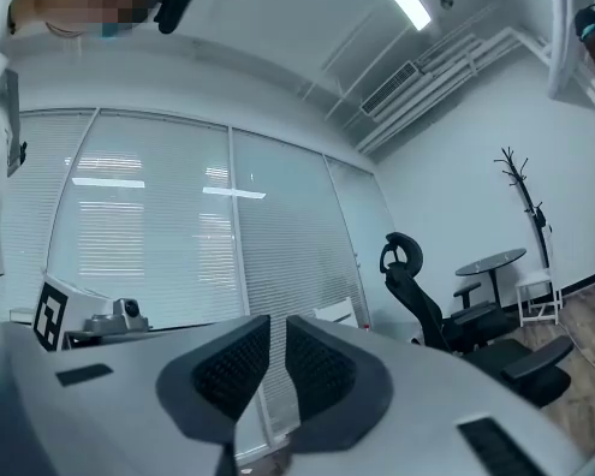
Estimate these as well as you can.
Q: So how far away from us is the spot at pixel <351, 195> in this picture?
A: Measured from the camera, the spot at pixel <351, 195> is 2.1 m away.
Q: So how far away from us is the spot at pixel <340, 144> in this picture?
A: Measured from the camera, the spot at pixel <340, 144> is 2.5 m away.
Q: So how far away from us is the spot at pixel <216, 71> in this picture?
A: Measured from the camera, the spot at pixel <216, 71> is 1.5 m away.
